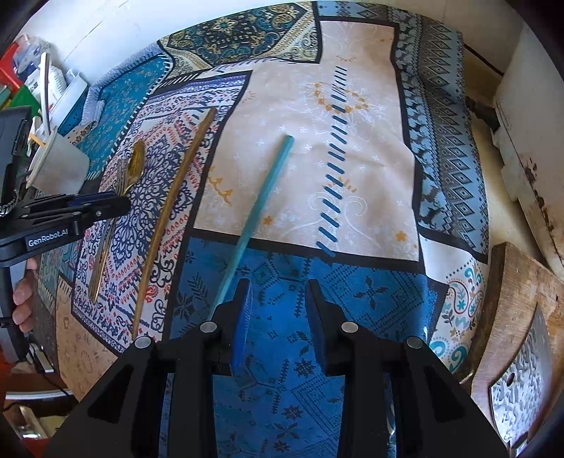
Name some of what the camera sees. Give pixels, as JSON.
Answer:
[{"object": "white utensil", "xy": [44, 92]}]

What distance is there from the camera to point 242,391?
0.121 metres

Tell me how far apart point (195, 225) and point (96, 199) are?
0.305ft

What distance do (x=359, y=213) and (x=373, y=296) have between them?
55mm

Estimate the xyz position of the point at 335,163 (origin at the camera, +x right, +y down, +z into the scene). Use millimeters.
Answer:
(44, -51, 152)

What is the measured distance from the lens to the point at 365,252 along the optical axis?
131 millimetres

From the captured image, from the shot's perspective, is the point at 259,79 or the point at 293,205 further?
the point at 259,79

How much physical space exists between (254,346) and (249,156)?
140mm

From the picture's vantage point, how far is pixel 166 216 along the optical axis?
0.167 m

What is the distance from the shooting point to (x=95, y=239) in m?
0.186

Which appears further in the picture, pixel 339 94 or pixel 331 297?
pixel 339 94

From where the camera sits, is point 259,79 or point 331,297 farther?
point 259,79

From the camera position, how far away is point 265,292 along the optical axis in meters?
0.137

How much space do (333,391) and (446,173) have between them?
0.185m

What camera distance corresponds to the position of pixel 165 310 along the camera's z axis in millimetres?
147

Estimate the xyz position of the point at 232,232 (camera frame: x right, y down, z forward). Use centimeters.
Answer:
(-3.1, 0.0, 15.3)

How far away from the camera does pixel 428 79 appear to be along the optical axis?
13.7 centimetres

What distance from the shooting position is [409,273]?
0.365 ft
